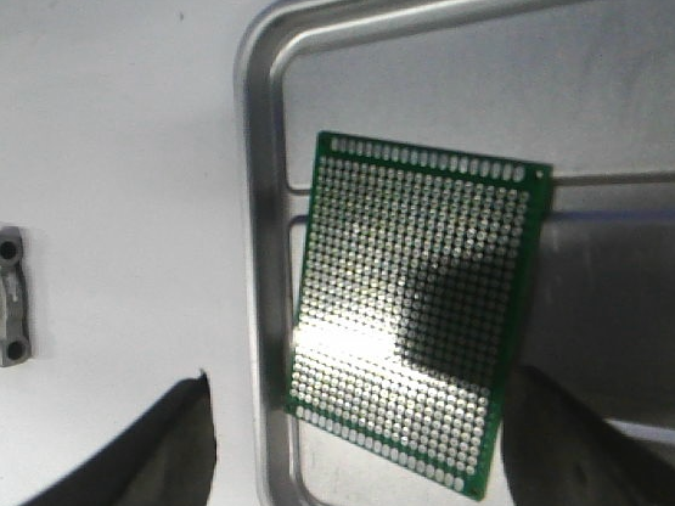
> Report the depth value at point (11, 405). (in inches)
It's 10.4 in away.
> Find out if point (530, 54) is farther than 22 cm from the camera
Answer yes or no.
No.
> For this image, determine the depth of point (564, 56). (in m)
Maybe 0.122 m.
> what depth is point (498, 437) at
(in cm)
Its depth is about 13.7 cm.
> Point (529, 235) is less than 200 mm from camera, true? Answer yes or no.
Yes.
